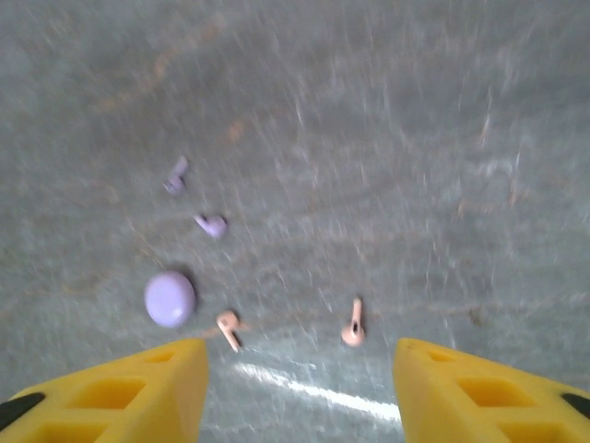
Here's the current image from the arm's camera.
What's the straight distance from the spot at (270,297) over to the lilac round disc at (170,299) (mm)? Tell me briefly.
About 92 mm apart.
In this picture, how far from the camera is the lilac round disc at (170,299) (mm)? Tell me briefly.
It's about 316 mm away.
Next: the spot at (270,297) or the spot at (474,233), which is closer to the camera? Tell me briefly.
Should be the spot at (474,233).
